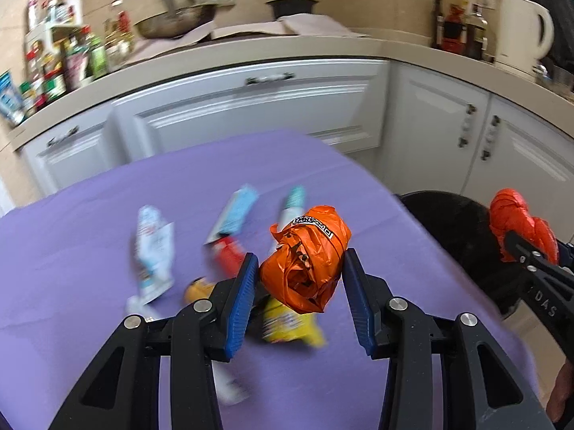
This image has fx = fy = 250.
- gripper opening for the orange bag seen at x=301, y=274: 3 cm
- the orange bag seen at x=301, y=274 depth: 10 cm
